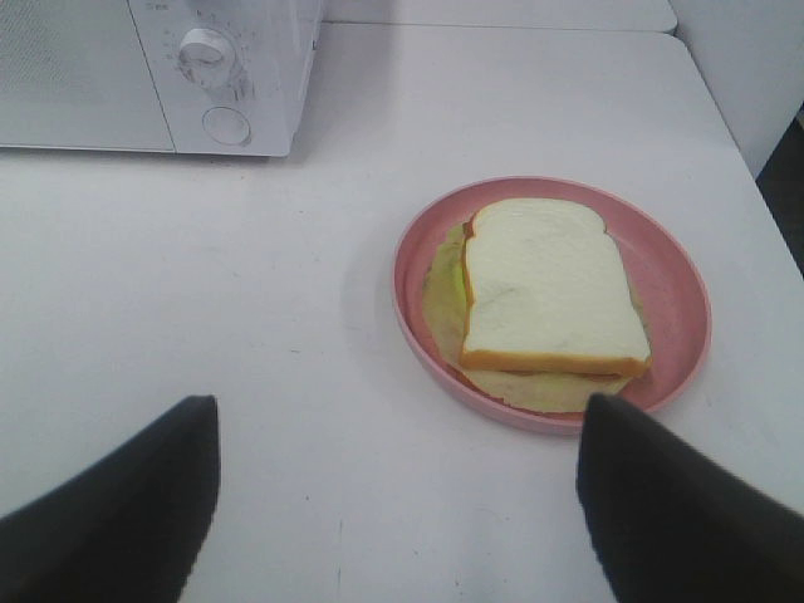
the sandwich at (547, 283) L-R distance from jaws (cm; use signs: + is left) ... -9.7
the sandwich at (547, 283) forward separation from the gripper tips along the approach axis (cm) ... 26.5
